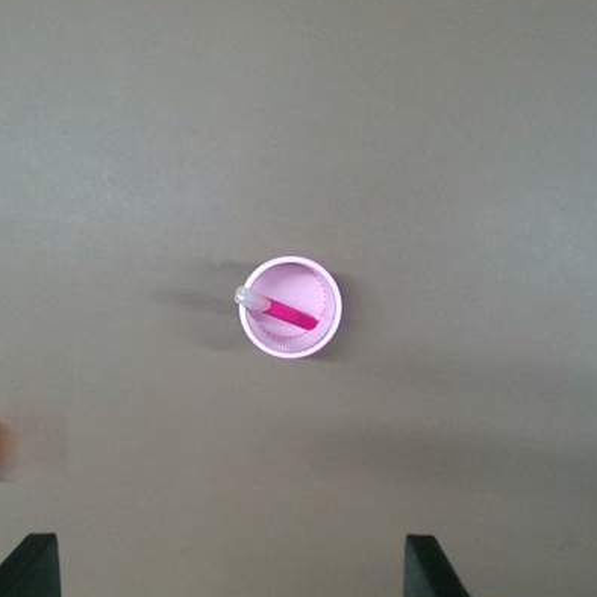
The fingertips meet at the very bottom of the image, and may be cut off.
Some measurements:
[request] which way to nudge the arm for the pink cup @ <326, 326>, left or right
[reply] Right.
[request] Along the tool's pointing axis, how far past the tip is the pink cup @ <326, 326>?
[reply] Approx. 38.8 centimetres.
